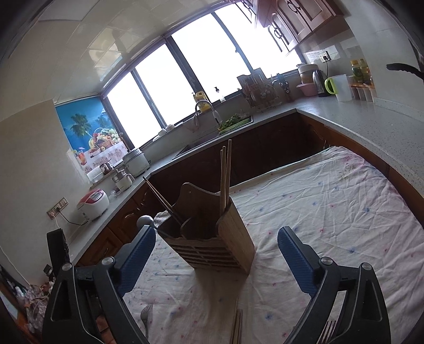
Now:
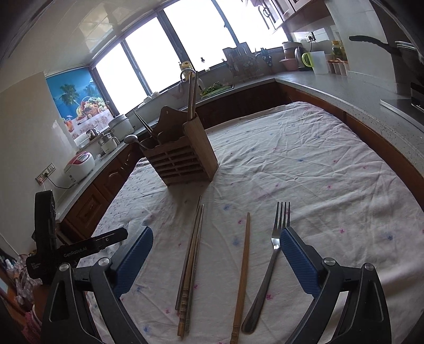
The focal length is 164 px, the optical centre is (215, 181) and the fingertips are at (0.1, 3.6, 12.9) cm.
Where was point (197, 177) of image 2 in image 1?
[231, 270]
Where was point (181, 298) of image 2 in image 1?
out of view
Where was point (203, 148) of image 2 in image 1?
[238, 240]
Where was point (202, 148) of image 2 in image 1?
[238, 240]
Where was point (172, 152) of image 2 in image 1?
[201, 248]
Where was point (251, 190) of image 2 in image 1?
[297, 296]
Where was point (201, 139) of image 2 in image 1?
[236, 230]
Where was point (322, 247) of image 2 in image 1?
out of view
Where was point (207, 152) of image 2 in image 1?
[243, 242]
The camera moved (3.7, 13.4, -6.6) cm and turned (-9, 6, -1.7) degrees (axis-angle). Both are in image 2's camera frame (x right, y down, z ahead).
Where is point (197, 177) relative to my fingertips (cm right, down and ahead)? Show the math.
Same point in image 1: (231, 270)
Lens distortion: too large to triangulate
Depth by eye ≈ 37.0 cm
Right of the camera ≈ -4.2 cm
Down from the camera ≈ -0.8 cm
From the fingertips = (right, down, depth) - fingertips = (-4.2, -0.8, 37.0) - (0.1, 3.6, 12.9) = (-4.3, -4.4, 24.1) cm
Between the fingers? no
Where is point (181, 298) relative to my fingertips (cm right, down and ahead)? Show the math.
Same point in image 1: out of view, so can't triangulate
Depth by eye ≈ 17.4 cm
Right of the camera ≈ -4.5 cm
Down from the camera ≈ 15.7 cm
From the fingertips = (right, down, depth) - fingertips = (-4.5, 15.7, 17.4) - (0.1, 3.6, 12.9) = (-4.6, 12.1, 4.5) cm
Between the fingers? no
